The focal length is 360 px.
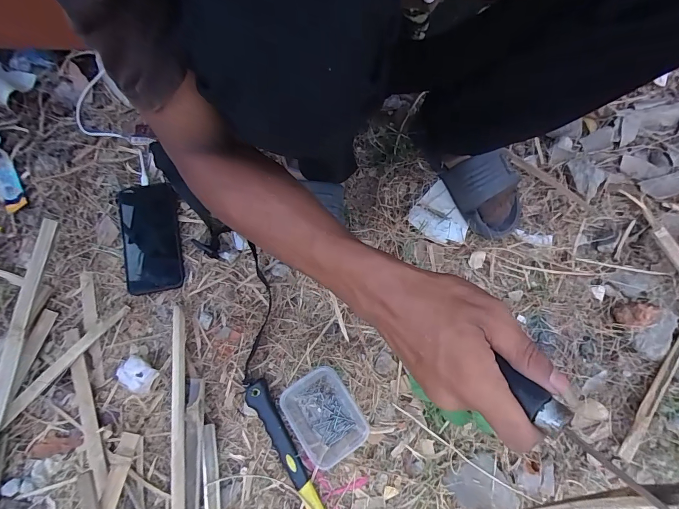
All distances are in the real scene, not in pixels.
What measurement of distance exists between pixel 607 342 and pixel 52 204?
2.898ft

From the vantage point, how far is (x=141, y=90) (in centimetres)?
25.6

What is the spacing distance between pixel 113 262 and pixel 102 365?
152 millimetres

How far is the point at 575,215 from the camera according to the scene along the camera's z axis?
1.938 ft

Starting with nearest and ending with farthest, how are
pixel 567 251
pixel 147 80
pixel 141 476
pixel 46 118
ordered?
pixel 147 80 → pixel 141 476 → pixel 567 251 → pixel 46 118

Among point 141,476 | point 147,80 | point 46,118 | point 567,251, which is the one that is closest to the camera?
point 147,80

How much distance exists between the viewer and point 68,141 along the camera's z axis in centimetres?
66.2

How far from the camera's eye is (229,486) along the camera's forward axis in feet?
1.52

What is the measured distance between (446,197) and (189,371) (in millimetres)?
475

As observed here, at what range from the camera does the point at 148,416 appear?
0.49 metres

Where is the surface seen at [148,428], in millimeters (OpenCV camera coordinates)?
(-253, 233, 486)

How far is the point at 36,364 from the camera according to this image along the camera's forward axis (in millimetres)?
520

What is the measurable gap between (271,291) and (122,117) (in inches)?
17.11

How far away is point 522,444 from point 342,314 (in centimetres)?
35.0

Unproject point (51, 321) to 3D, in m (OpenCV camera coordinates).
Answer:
(-0.418, 0.100, 0.546)

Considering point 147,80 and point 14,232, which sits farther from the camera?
point 14,232

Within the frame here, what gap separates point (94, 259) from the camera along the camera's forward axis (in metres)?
0.57

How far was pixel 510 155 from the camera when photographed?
628 mm

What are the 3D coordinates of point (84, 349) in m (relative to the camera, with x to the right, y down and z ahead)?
(-0.354, 0.134, 0.517)

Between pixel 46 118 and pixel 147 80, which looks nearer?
pixel 147 80

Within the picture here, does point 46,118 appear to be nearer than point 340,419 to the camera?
No

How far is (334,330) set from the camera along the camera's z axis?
0.53 meters

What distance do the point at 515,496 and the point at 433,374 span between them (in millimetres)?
370
